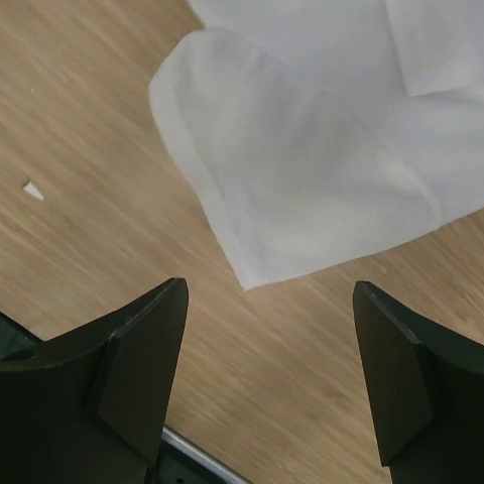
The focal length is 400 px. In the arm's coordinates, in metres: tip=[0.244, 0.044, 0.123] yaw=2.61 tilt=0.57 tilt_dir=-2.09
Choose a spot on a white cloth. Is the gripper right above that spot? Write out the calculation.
White cloth: at (317, 166)
Going straight down, the gripper lands at: (272, 218)
Gap right in the picture: about 0.027 m
Gap up in the picture: about 0.033 m
Picture right, in the arm's axes = (cos(yaw), sin(yaw)) = (cos(2.61), sin(2.61)) = (-0.862, 0.507)
Picture up, in the arm's axes = (-sin(yaw), cos(yaw)) = (-0.507, -0.862)
Move = gap right * picture right + gap up * picture up = 0.027 * (-0.862, 0.507) + 0.033 * (-0.507, -0.862) = (-0.040, -0.015) m
Target = tip + move = (0.244, 0.044) + (-0.040, -0.015) = (0.204, 0.029) m
Length of the move = sqrt((-0.040)^2 + (-0.015)^2) = 0.043 m
Lined up (within 0.02 m)? 0.043 >= 0.02, so no
